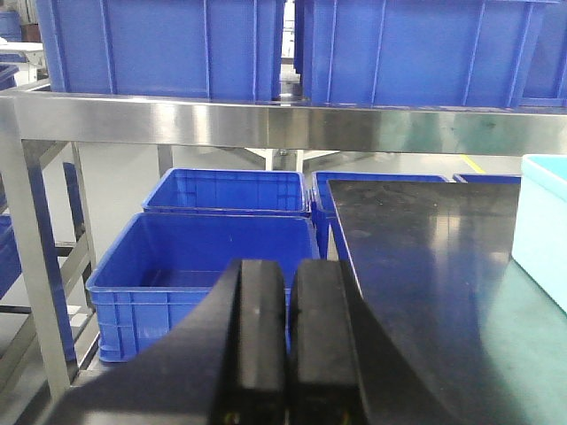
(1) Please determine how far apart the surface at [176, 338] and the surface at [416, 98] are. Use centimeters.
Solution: 63.9 cm
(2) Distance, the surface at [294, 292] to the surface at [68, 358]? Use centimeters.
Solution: 78.4 cm
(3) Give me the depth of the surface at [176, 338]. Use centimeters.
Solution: 8.0 cm
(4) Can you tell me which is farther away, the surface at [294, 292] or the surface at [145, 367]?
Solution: The surface at [294, 292]
